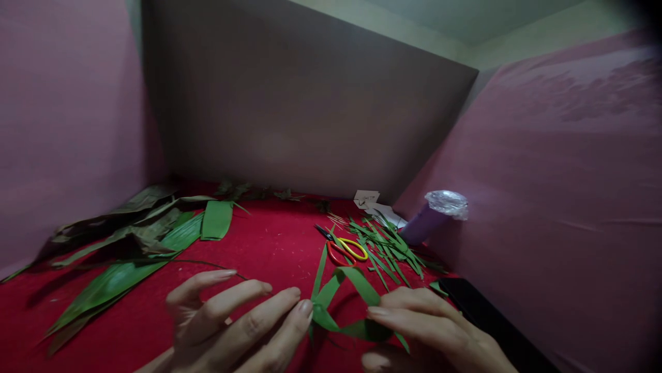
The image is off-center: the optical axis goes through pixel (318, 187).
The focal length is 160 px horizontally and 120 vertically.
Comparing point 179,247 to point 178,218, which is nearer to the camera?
point 179,247

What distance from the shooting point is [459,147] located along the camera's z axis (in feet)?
1.476

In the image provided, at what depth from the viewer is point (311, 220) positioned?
483 mm

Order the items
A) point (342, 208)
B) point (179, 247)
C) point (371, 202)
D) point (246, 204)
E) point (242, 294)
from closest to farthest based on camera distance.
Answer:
point (242, 294) < point (179, 247) < point (246, 204) < point (342, 208) < point (371, 202)

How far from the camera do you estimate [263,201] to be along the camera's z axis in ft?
1.683

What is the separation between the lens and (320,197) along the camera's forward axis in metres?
0.619

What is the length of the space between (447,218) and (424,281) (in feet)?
0.695

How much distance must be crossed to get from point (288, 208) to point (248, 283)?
15.45 inches

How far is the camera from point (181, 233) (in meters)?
0.341

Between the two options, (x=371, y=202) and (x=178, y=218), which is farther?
(x=371, y=202)

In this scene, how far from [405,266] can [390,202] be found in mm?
356

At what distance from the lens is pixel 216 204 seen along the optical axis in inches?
17.12

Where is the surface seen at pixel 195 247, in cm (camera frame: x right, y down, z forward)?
(-24.4, 15.9, 32.2)

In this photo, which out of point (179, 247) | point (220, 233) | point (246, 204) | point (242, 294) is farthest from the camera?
point (246, 204)

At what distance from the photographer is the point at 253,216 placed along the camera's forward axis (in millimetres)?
438

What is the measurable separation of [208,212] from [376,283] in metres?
0.434

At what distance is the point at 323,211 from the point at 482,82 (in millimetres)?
645

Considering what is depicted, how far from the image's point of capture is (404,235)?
0.487m

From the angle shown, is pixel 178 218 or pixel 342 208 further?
pixel 342 208

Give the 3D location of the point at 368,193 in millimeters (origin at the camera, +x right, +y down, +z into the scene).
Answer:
(211, 33, 680)

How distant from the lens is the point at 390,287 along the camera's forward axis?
0.322 meters

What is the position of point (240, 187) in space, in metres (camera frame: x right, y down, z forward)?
(-0.260, 0.001, 0.541)

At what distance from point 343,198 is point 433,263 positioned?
36.8cm
